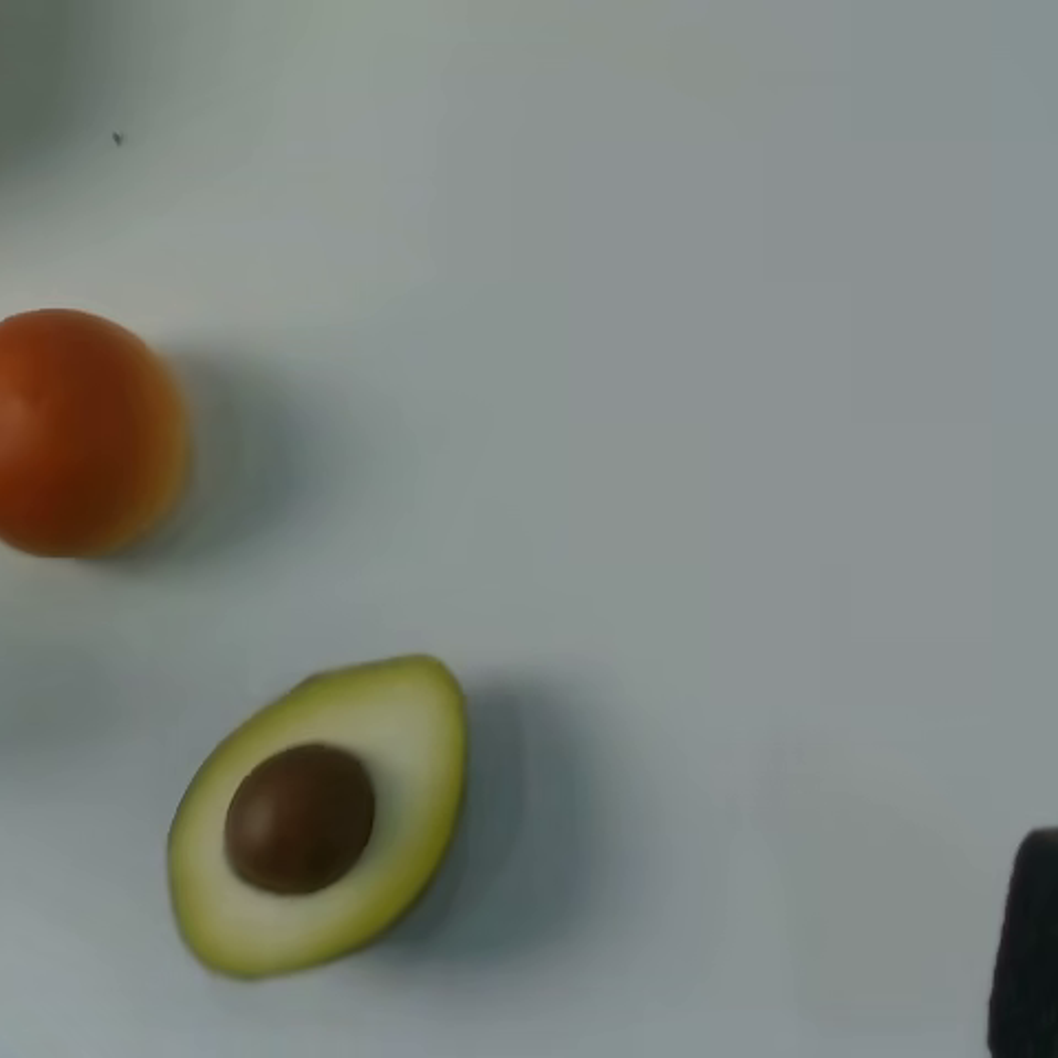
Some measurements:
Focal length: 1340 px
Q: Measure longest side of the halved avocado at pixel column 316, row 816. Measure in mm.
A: Approximately 90 millimetres.
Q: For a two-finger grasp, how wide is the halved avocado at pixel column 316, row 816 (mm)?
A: Approximately 63 millimetres.
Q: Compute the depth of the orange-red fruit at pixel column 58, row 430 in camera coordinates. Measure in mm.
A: Approximately 334 millimetres.
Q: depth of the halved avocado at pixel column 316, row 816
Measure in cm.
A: Approximately 31.9 centimetres.
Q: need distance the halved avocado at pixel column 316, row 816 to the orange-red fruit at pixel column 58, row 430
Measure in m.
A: Approximately 0.114 metres.
